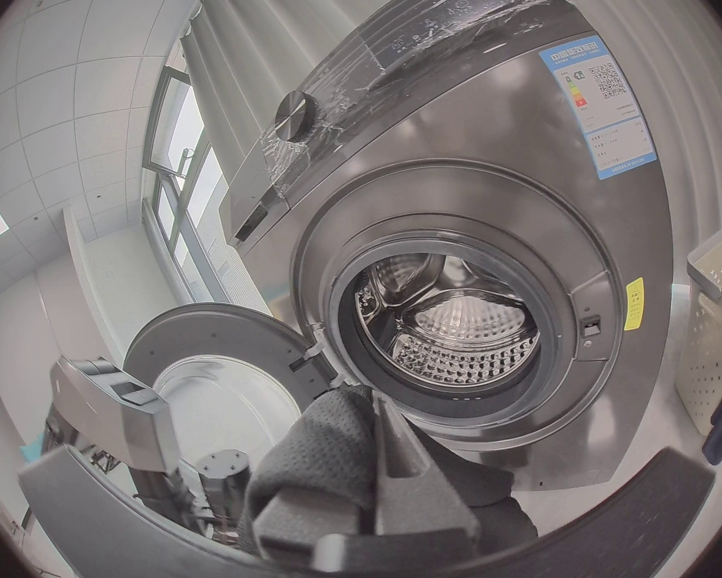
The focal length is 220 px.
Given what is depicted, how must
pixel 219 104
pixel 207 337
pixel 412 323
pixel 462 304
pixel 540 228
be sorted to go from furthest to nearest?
pixel 219 104
pixel 412 323
pixel 462 304
pixel 207 337
pixel 540 228

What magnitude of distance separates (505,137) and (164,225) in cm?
411.5

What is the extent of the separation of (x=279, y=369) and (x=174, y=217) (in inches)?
116.74

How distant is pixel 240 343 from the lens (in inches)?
12.66

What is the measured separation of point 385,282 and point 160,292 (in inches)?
146.19

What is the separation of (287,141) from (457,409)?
17.93 inches

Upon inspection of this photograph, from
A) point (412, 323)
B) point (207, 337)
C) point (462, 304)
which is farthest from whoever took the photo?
point (412, 323)

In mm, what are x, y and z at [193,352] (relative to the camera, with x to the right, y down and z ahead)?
(-275, 107, 300)

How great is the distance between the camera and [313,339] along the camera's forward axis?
398mm

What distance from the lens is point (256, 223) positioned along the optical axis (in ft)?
1.038

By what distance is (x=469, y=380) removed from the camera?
1.408 feet

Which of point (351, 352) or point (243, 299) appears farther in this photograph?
point (243, 299)

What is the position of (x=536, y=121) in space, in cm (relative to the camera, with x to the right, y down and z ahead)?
(13.1, -12.3, 10.7)

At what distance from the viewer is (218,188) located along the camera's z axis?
1610mm

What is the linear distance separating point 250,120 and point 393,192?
109.2 cm

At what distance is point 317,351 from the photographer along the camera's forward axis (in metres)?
0.374

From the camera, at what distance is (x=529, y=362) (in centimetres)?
26.1

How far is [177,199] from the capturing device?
2.066 metres

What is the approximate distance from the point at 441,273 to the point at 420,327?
0.618ft

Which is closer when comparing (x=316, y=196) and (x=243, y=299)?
(x=316, y=196)

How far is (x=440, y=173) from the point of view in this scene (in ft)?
0.556

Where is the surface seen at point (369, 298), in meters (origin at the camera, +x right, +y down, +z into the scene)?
(0.025, 0.028, 0.624)

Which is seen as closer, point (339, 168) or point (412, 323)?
point (339, 168)
